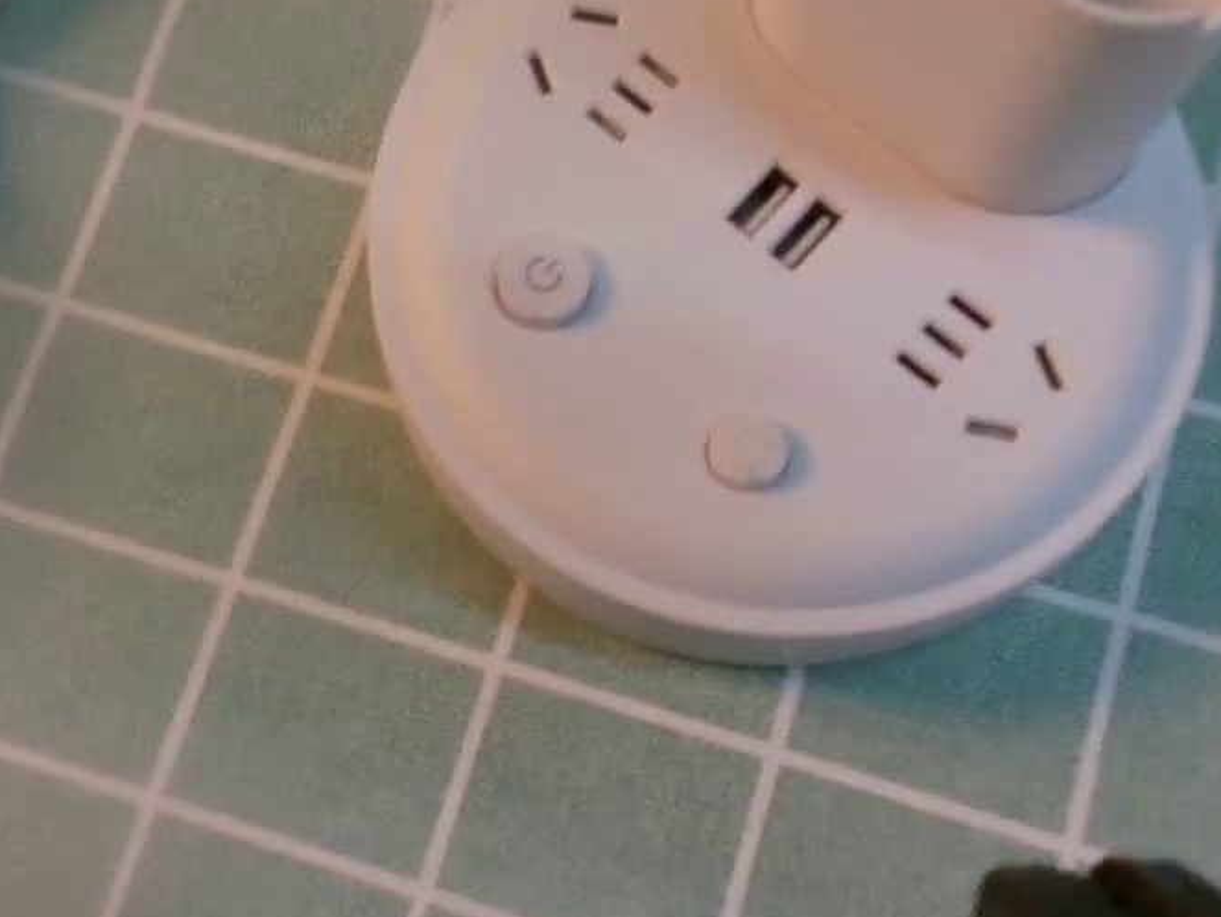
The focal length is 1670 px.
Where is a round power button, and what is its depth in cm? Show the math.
Position in the image: (541, 261)
Edges: (495, 281), (594, 281)
Size in the image = 594 - 495 = 99 px
Real size ≈ 1.5 cm
Depth = focal length * real size / size in the image = 1670 * 1.5 / 99 = 25.3 cm
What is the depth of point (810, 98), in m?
0.267
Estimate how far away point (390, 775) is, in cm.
27.3
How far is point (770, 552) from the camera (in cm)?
25.0
